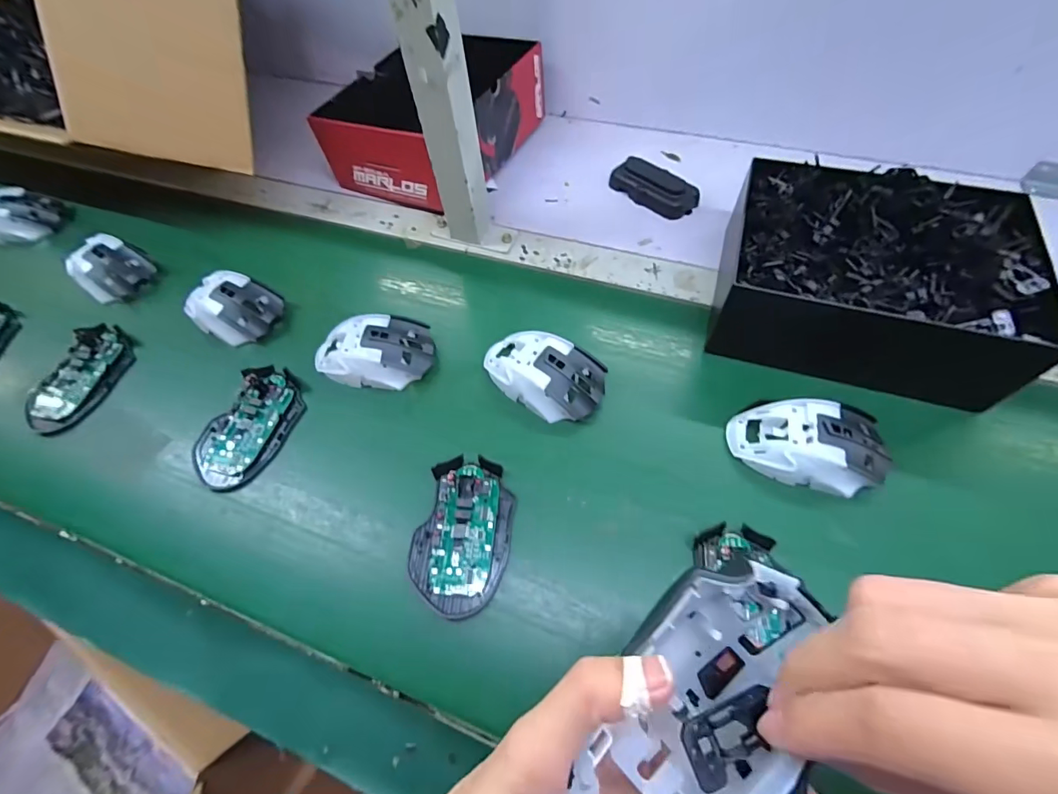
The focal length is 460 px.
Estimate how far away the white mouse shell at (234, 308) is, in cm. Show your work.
Opposite edges: (196, 287), (271, 330)
True span ≈ 9.0 cm
Apparent span = √((271 - 196)² + (330 - 287)²) = 86 px
Depth = focal length · true span / apparent span = 460 · 9.0 / 86 = 48.1 cm
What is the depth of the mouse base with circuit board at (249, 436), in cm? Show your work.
Opposite edges: (287, 368), (207, 488)
True span ≈ 13.0 cm
Apparent span = √((287 - 207)² + (488 - 368)²) = 144 px
Depth = focal length · true span / apparent span = 460 · 13.0 / 144 = 41.5 cm
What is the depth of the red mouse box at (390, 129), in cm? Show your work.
Opposite edges: (338, 184), (540, 44)
True span ≈ 31.3 cm
Apparent span = √((540 - 338)² + (184 - 44)²) = 246 px
Depth = focal length · true span / apparent span = 460 · 31.3 / 246 = 58.5 cm
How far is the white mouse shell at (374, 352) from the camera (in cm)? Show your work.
Opposite edges: (317, 349), (435, 358)
True span ≈ 11.3 cm
Apparent span = √((435 - 317)² + (358 - 349)²) = 118 px
Depth = focal length · true span / apparent span = 460 · 11.3 / 118 = 44.1 cm
